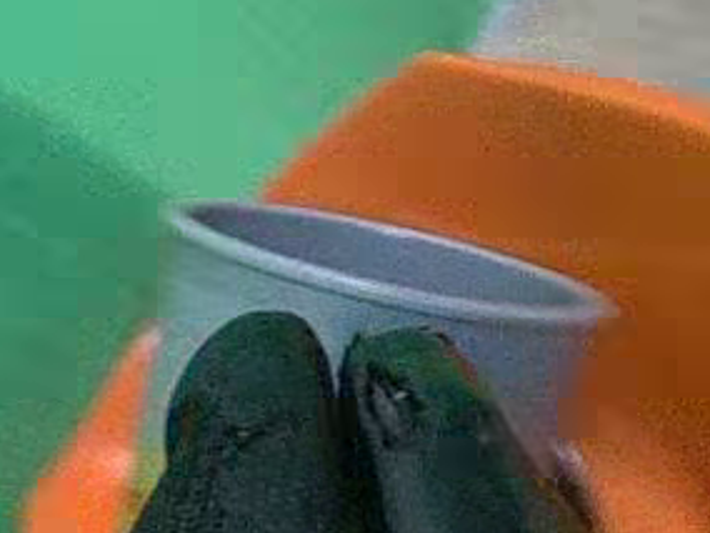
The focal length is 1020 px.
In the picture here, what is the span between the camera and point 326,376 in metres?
0.09

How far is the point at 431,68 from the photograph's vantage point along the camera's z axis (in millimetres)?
225

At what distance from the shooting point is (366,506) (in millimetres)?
69

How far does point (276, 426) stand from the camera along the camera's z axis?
2.84 inches

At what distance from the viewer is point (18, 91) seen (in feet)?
0.66

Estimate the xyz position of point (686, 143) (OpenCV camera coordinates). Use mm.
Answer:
(57, -21, 184)

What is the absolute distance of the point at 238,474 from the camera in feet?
0.22

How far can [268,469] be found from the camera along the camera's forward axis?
0.07 m

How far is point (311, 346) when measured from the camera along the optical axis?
8.9cm

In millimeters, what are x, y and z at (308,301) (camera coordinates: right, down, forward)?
(-6, 4, 121)

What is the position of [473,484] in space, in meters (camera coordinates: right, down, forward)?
(0.007, 0.014, 0.066)

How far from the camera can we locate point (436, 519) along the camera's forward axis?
65 mm
